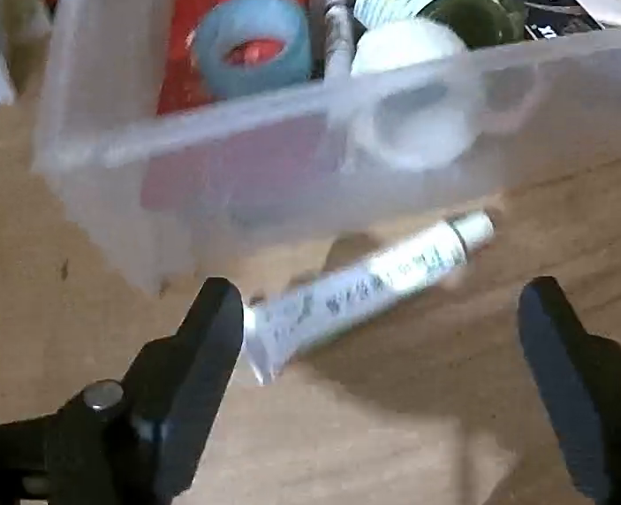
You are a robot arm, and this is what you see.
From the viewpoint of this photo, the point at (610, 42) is 115 mm away.
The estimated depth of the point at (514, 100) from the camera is 127 mm.
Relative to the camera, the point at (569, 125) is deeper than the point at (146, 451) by 72 mm.
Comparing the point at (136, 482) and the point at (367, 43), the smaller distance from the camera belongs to the point at (136, 482).
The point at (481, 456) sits 145 mm from the camera.
